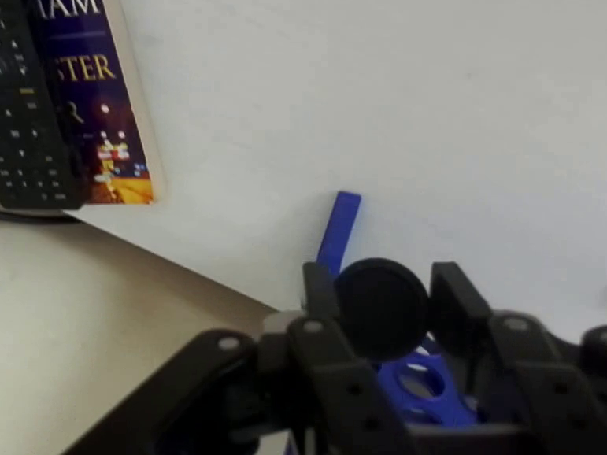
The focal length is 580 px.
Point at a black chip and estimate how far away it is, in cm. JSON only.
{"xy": [381, 318], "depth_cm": 17.0}
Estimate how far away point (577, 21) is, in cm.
29.0
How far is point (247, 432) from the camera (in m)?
0.120
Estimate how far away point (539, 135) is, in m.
0.322
